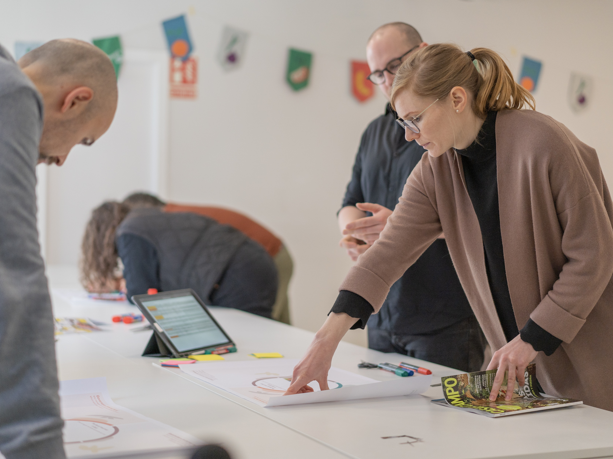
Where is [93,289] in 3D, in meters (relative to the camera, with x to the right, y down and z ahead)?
(-0.87, 0.24, 2.70)

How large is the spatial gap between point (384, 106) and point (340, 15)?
66 centimetres

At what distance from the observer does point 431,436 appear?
3.38ft

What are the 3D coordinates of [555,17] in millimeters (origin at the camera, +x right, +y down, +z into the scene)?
(1827, -1554, 4870)

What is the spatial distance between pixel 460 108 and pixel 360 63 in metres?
3.06

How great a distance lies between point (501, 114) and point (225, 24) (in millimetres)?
2961

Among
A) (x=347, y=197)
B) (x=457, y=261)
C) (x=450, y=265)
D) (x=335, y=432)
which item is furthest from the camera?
(x=347, y=197)

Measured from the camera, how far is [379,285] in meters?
1.41

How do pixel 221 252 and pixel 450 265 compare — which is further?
pixel 221 252

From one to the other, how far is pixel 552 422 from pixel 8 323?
87cm

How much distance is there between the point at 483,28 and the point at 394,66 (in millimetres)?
2970

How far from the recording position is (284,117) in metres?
4.18

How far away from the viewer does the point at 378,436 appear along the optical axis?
102 centimetres

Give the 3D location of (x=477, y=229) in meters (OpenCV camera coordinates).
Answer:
(0.36, 0.00, 1.40)

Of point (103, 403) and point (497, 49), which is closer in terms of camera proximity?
point (103, 403)

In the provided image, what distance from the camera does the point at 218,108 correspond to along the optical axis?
4028 millimetres

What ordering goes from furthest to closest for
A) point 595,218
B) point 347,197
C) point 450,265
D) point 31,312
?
1. point 347,197
2. point 450,265
3. point 595,218
4. point 31,312

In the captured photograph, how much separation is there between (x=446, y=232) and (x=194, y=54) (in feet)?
9.41

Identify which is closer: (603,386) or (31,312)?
(31,312)

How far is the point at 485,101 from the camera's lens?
1358 millimetres

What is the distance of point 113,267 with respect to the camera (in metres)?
2.64

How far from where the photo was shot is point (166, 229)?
238cm

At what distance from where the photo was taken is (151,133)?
394cm
